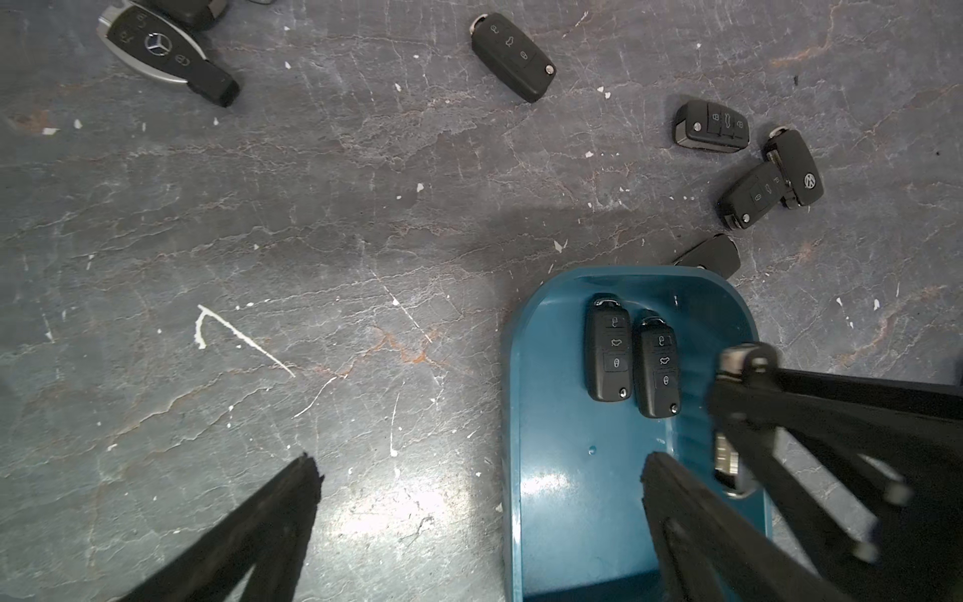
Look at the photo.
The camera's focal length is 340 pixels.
What lateral correction lines the TCP up with the black car key near column 503, row 46? I need it in cm. -> 1.6 cm right
Along the approach direction, how far must the gripper still advance to reach the black car key near column 503, row 46? I need it in cm. -> 22.7 cm
Say whether I should move up or down, in my camera's view, to point at the black car key near column 503, row 46. -> up
